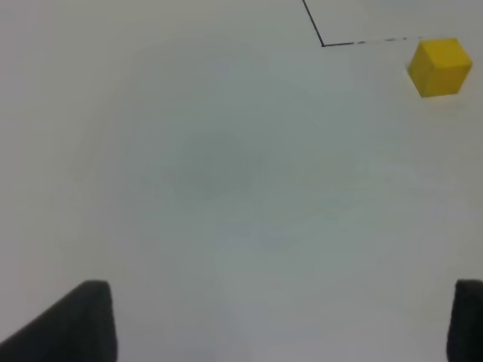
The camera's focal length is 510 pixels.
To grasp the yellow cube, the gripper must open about 6 cm.
